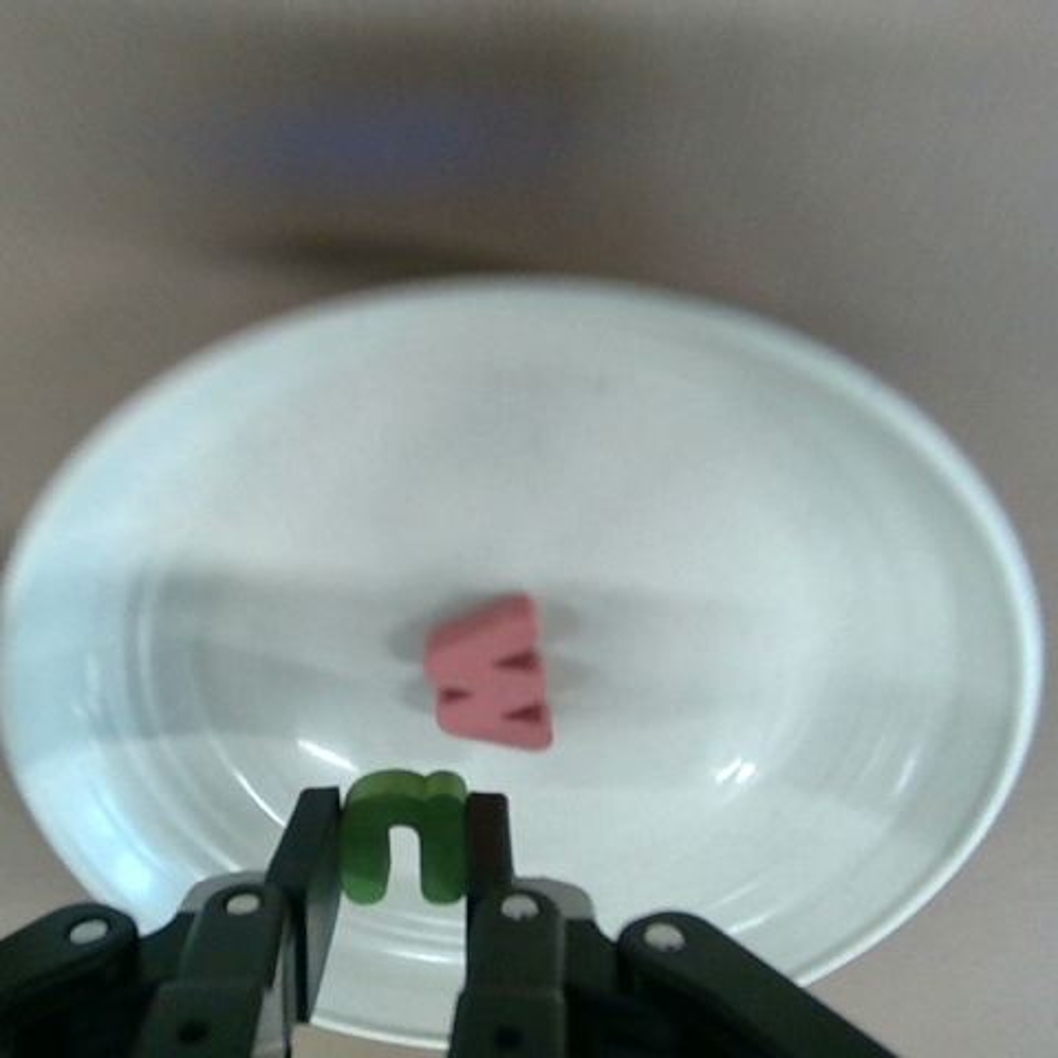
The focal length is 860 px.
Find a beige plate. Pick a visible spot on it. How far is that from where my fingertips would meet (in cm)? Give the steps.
Where the fingertips would meet: at (407, 843), depth ≈ 16.4 cm
Beige plate: at (195, 508), depth ≈ 16.0 cm
Ahead = object depth - fingertip depth = 16.0 - 16.4 = -0.4 cm
Right of the fingertips ≈ -4.0 cm
Down from the fingertips ≈ -6.4 cm
Distance = sqrt(ahead^2 + right^2 + down^2) = sqrt((-0.4)^2 + (-4.0)^2 + (-6.4)^2) = 7.6 cm
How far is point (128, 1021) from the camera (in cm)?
10.5
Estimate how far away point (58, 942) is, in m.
0.107
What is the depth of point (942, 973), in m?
0.237
